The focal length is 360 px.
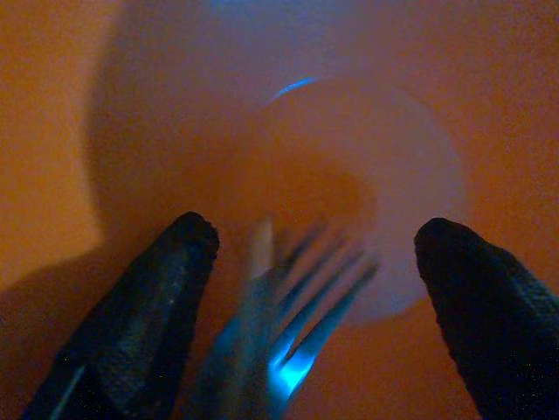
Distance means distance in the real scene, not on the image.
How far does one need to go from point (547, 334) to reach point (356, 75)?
9.8cm

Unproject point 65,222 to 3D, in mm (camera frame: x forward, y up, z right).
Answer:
(80, -2, -49)

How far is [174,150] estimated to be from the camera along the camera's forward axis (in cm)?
10.1

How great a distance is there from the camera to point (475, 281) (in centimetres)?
7.7

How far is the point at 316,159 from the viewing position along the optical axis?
12.0 centimetres

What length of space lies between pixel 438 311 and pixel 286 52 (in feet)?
0.301

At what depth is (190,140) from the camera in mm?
105

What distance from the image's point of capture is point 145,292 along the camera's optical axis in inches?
2.60

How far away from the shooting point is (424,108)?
5.15 inches

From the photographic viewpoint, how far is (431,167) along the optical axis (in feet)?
0.432

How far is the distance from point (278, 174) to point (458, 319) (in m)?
0.066

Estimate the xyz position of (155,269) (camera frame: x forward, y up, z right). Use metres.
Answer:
(0.071, -0.011, -0.025)

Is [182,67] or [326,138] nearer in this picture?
[182,67]

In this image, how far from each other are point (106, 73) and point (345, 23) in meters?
0.081

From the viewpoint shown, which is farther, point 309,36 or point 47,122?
point 309,36

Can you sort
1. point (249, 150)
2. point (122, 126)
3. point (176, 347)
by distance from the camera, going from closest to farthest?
1. point (176, 347)
2. point (122, 126)
3. point (249, 150)

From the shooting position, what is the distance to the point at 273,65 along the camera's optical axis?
0.115 m

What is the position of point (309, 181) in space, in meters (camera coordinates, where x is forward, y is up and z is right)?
(0.118, 0.010, 0.009)

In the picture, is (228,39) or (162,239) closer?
(162,239)

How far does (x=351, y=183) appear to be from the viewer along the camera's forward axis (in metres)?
0.121

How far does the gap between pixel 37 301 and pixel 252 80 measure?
0.083m

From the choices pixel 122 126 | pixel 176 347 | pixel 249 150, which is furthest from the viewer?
pixel 249 150
